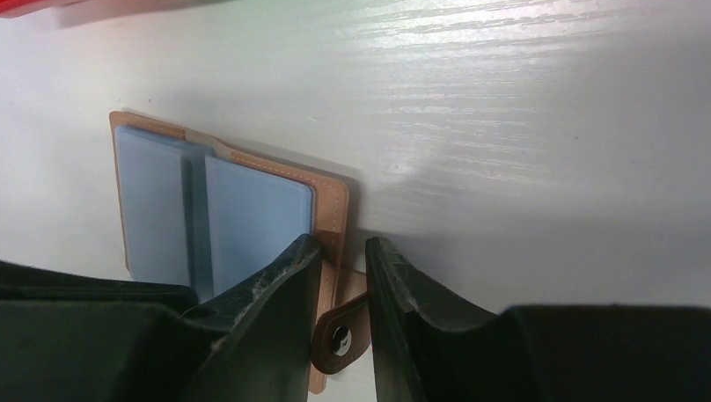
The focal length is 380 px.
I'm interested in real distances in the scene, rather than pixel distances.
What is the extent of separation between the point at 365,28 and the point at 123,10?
14.0 centimetres

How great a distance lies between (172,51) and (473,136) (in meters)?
0.148

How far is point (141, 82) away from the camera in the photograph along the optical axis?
0.198 m

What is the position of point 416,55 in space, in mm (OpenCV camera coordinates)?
(20, -48, 124)

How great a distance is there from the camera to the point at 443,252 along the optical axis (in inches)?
5.48

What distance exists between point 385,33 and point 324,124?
41 mm

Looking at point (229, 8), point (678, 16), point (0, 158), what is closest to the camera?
point (678, 16)

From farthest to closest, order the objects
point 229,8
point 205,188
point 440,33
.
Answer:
point 205,188 > point 229,8 > point 440,33

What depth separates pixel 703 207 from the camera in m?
0.099

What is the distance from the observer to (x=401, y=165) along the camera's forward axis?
0.452 feet

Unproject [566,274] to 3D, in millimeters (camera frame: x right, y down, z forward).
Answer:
(67, 23, 121)

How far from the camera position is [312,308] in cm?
12.6

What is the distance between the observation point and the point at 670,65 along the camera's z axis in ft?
0.310

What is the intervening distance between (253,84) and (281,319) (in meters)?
0.119

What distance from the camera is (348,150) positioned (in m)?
0.147

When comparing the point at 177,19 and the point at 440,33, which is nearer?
the point at 440,33

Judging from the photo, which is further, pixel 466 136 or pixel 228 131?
pixel 228 131

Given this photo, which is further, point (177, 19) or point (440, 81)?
point (177, 19)

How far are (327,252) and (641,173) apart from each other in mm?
107

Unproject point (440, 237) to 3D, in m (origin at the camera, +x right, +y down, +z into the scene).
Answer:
(0.031, 0.013, 0.139)

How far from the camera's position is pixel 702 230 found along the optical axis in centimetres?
10.1

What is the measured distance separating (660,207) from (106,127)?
269 mm

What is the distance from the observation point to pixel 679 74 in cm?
9.4
